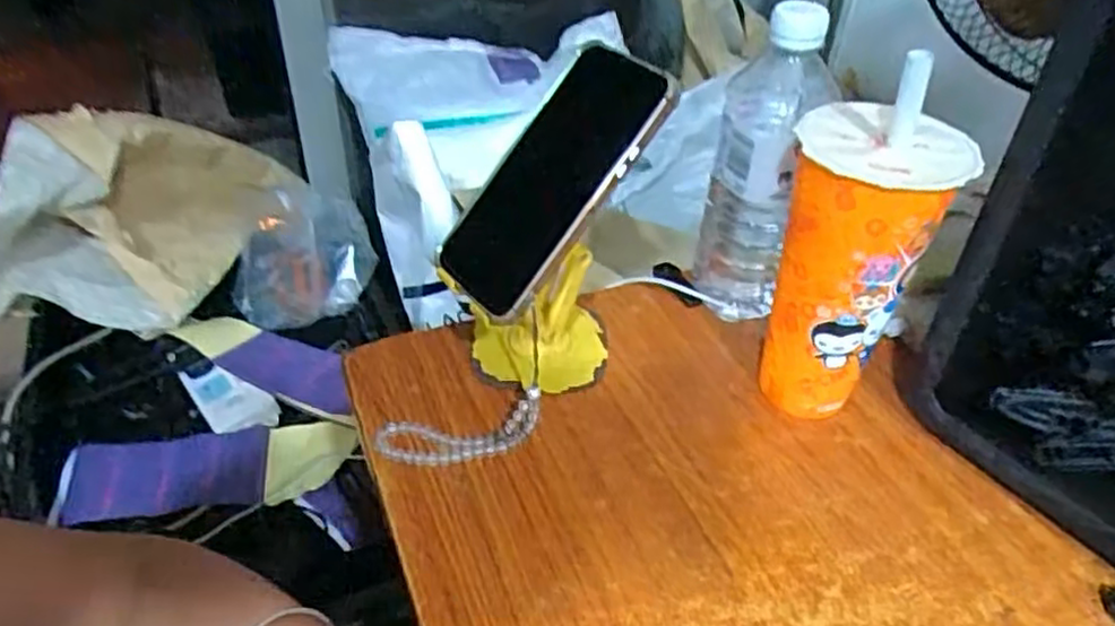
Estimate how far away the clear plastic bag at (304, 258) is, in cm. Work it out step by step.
Edges: (238, 261), (377, 260)
Actual size ≈ 18.4 cm
Apparent size = √((377 - 238)² + (261 - 260)²) = 139 px
Focal length ≈ 780 px
Distance from the camera = focal length · actual size / apparent size = 780 · 18.4 / 139 = 103.3 cm
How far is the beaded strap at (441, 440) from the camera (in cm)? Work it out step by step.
Edges: (378, 452), (540, 412)
Actual size ≈ 9.8 cm
Apparent size = √((540 - 378)² + (452 - 412)²) = 167 px
Distance from the camera = focal length · actual size / apparent size = 780 · 9.8 / 167 = 45.8 cm
